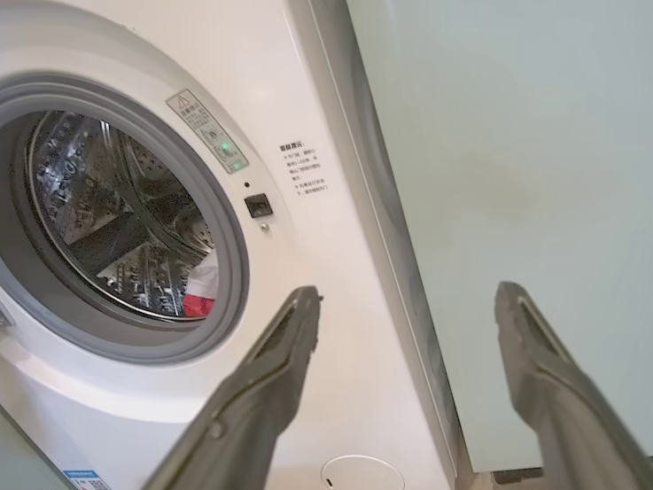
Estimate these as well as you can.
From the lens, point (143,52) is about 387 millimeters away.
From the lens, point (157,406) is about 619 millimeters away.
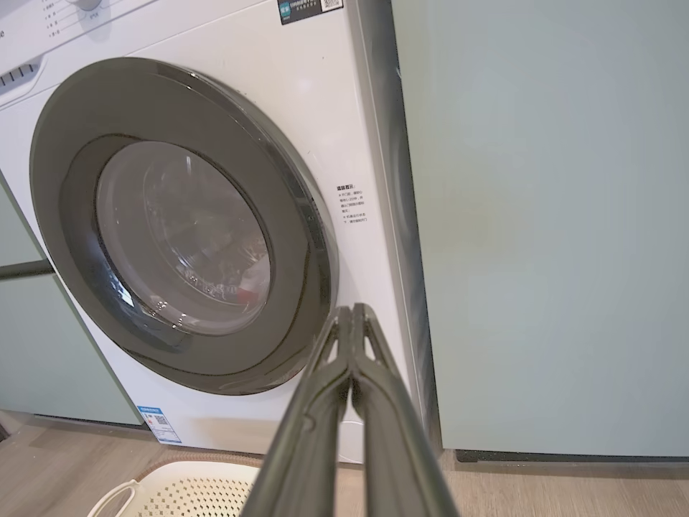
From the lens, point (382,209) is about 419 millimeters away.
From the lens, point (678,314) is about 396 millimeters away.
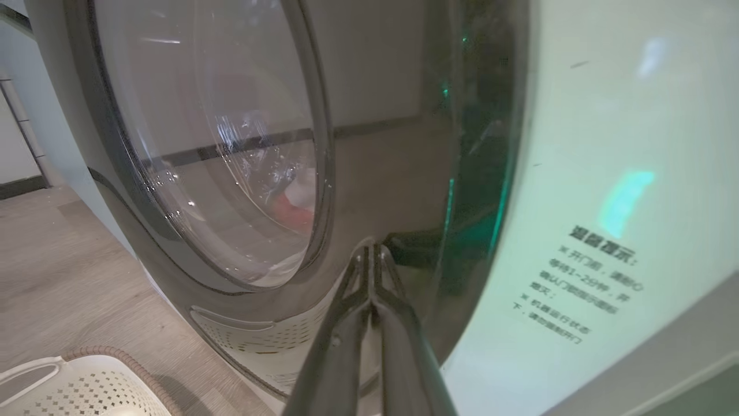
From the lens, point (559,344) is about 110 millimeters away.
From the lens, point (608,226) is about 86 millimeters away.
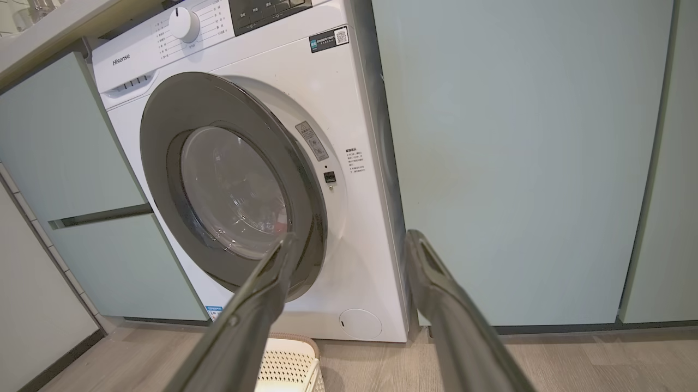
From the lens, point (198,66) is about 515 millimeters away.
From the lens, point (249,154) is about 569 millimeters away.
